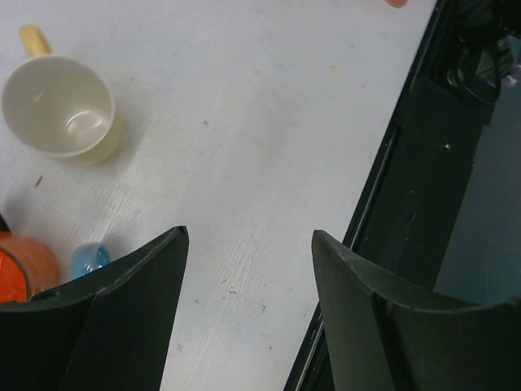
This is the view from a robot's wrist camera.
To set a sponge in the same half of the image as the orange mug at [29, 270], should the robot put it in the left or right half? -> Left.
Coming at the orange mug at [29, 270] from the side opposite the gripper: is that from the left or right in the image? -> Left.
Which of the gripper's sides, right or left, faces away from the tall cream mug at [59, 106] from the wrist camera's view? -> Right.
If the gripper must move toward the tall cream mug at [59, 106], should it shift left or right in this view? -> Left.
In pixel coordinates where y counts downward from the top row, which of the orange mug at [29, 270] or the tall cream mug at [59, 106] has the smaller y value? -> The tall cream mug.
